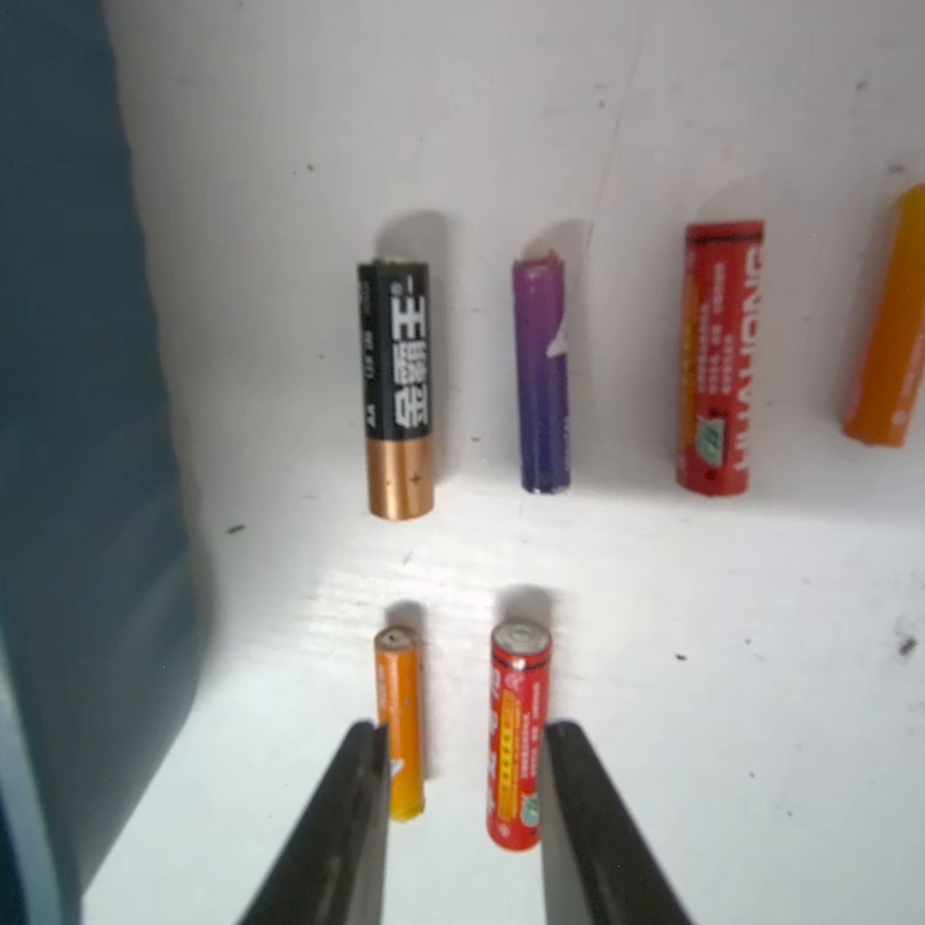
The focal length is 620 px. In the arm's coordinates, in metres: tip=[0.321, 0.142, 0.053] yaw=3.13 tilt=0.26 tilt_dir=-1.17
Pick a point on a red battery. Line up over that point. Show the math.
Red battery: pixel (517, 735)
Spot straight below the gripper: (473, 599)
Gap right in the picture ≈ 0.010 m
Gap up in the picture ≈ -0.024 m
Picture right, in the arm's axes = (cos(yaw), sin(yaw)) = (cos(3.13), sin(3.13)) = (-1.000, 0.012)
Picture up, in the arm's axes = (-sin(yaw), cos(yaw)) = (-0.012, -1.000)
Move = gap right · picture right + gap up · picture up = 0.010 · (-1.000, 0.012) + (-0.024) · (-0.012, -1.000) = (-0.010, 0.024) m
Goal = tip + move = (0.321, 0.142) + (-0.010, 0.024) = (0.311, 0.166) m
Length of the move = √((-0.010)² + 0.024²) = 0.026 m
Already lined up (within 0.02 m)? 0.026 ≥ 0.02, so no
